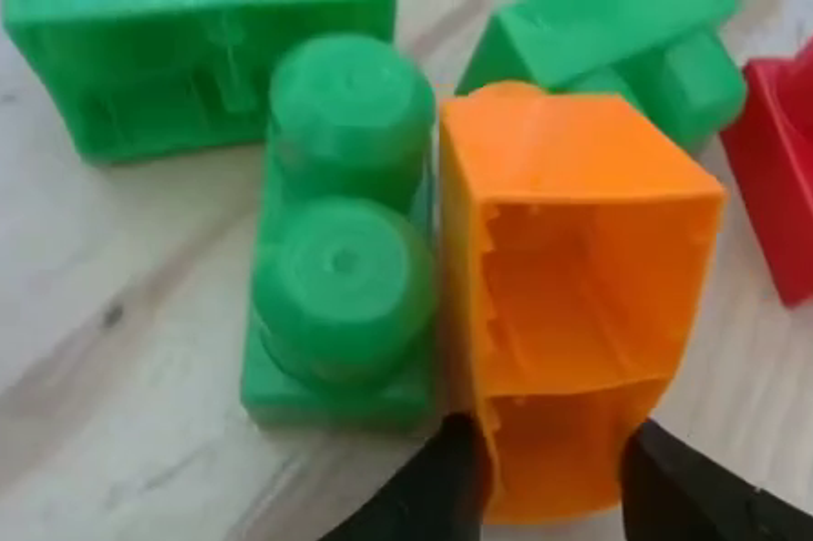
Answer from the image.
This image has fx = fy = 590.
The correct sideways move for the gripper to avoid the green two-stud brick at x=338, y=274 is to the right.
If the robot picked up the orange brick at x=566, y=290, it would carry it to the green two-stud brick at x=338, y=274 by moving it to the left in the frame.
